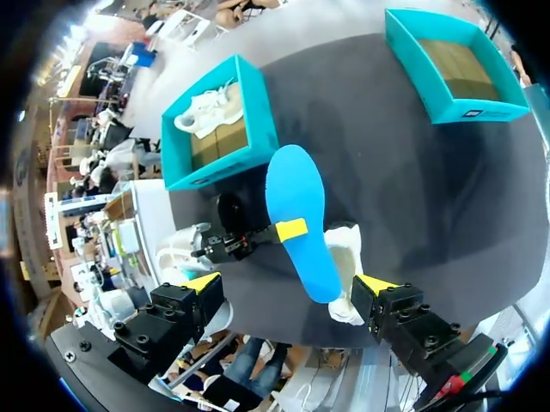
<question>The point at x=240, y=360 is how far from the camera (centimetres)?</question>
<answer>Depth: 94 cm.</answer>
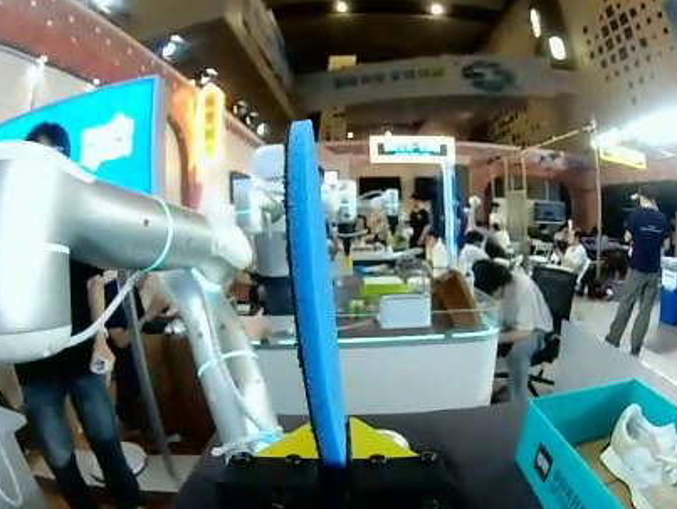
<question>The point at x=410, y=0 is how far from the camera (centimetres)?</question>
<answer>Depth: 478 cm.</answer>
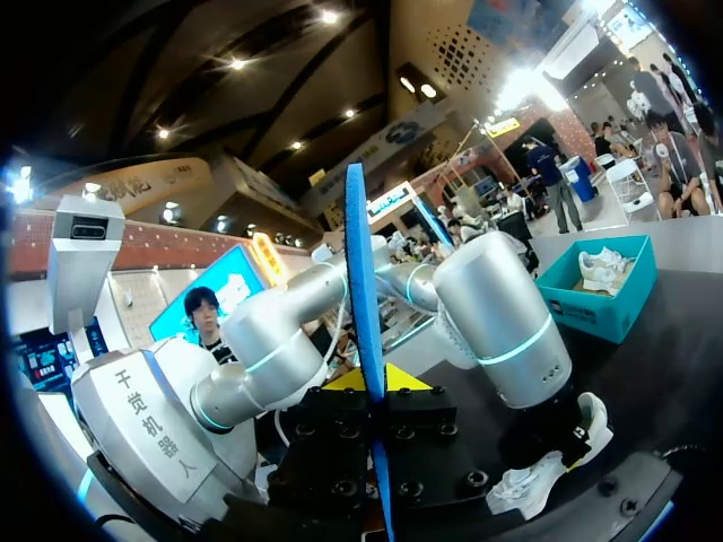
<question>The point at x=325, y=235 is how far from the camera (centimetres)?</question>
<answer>Depth: 688 cm.</answer>
